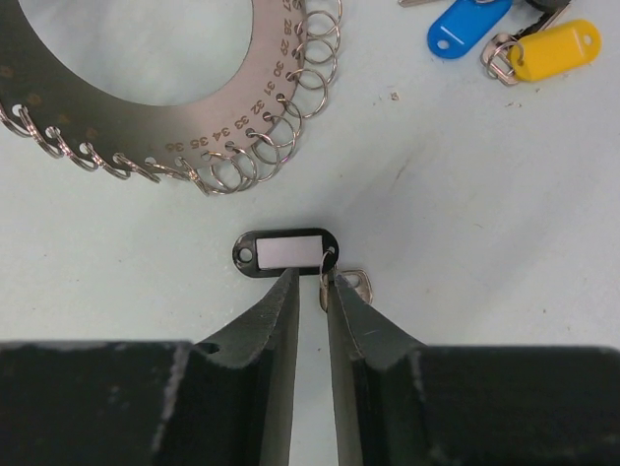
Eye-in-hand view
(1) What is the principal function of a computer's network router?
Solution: A router forwards data packets between different computer networks.
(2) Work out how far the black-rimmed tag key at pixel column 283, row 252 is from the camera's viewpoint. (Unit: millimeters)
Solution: 178 millimetres
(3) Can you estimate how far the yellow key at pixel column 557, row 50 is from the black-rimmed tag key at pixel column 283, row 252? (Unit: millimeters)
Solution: 161 millimetres
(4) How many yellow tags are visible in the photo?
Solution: There is one yellow tag visible.
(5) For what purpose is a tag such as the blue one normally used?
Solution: Labelling and identifying keys.
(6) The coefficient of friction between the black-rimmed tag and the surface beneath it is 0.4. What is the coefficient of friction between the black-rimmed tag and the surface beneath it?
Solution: The coefficient of friction is 0.4.
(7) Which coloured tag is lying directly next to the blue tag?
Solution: The yellow tag.
